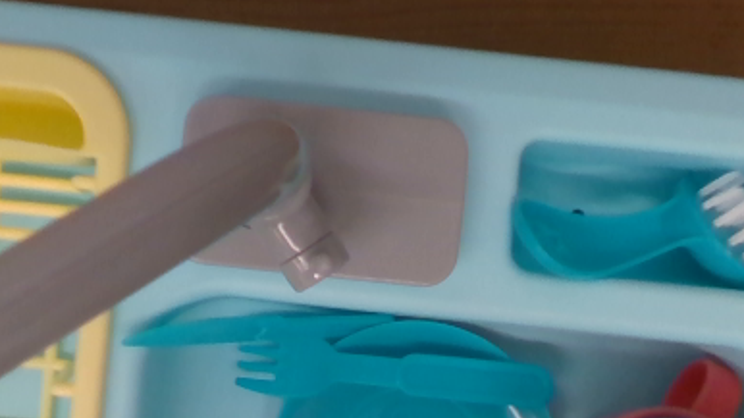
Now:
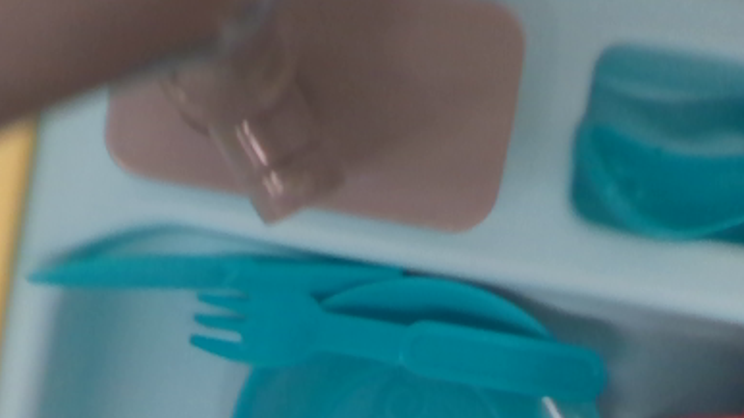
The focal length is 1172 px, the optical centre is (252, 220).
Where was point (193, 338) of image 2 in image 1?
[238, 379]
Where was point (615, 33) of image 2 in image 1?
[532, 135]
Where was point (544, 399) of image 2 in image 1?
[509, 407]
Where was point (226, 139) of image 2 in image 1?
[265, 234]
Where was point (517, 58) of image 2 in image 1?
[463, 159]
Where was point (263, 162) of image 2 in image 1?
[294, 250]
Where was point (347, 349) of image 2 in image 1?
[356, 379]
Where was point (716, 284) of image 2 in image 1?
[621, 309]
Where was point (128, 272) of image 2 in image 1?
[193, 332]
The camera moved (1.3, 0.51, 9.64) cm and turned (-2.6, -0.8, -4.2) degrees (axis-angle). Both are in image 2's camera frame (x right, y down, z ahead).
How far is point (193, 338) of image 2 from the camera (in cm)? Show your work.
Match in image 1: (238, 379)
Lens distortion: small
Corrected for the turn = (238, 379) rotated by (2.6, 0.8, 4.2) degrees = (245, 324)
Disparity in x = 245 - 193 = 52 px
Pixels from centre = 245 - 252 = -7 px
Depth = (focal length * move right - pixels from centre * move ahead) / disparity = (1172 * 1.3 - (-7) * 9.64) / 52 = (1523.6 - (-67.48)) / 52 = 1591.08 / 52 = 30.6 cm
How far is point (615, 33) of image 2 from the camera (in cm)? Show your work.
Match in image 1: (532, 135)
Lens distortion: small
Corrected for the turn = (532, 135) rotated by (2.6, 0.8, 4.2) degrees = (558, 103)
Disparity in y = 103 - 33 = 70 px
Pixels from centre = 103 - 220 = -117 px
Depth = (focal length * move down - pixels from centre * move ahead) / disparity = (1172 * 0.51 - (-117) * 9.64) / 70 = (597.72 - (-1127.88)) / 70 = 1725.6 / 70 = 24.7 cm
